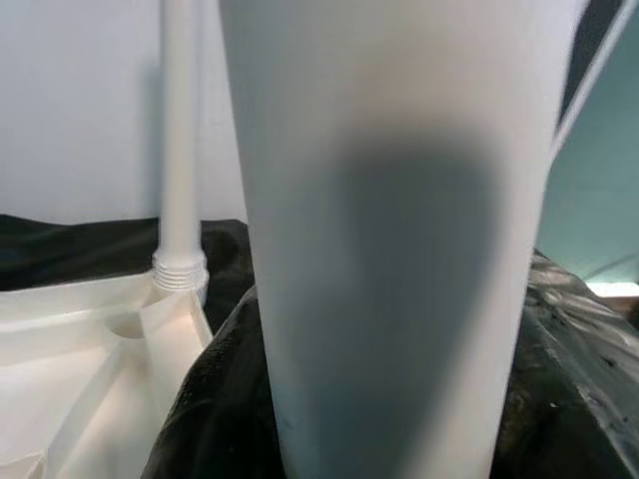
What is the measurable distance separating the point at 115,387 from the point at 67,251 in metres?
0.21

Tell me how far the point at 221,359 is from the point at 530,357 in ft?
0.16

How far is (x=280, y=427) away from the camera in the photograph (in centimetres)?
6.3

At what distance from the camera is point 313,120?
0.173 feet

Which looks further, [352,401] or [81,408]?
[81,408]

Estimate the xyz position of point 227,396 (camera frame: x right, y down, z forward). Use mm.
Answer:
(-14, 23, 59)

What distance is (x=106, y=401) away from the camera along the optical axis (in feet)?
1.04

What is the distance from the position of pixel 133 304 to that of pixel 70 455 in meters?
0.16

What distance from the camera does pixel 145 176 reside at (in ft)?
1.57

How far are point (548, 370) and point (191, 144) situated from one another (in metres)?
0.48

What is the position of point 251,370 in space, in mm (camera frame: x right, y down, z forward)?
(-11, 20, 62)

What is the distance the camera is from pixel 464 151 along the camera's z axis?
50mm

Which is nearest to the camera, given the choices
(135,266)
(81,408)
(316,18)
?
(316,18)

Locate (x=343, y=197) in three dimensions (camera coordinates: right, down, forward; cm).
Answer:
(0.3, -0.6, 5.5)

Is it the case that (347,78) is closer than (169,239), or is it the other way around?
(347,78)

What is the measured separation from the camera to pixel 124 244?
1.612 feet

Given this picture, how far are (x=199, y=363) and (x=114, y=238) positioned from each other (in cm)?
48.4

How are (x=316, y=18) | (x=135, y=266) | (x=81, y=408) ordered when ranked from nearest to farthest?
(x=316, y=18) → (x=81, y=408) → (x=135, y=266)

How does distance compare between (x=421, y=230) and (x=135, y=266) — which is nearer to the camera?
(x=421, y=230)

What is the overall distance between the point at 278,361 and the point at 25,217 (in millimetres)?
505

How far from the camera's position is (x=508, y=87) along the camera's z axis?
4.9 centimetres

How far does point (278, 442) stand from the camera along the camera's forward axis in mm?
63

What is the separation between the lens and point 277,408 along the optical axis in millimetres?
62
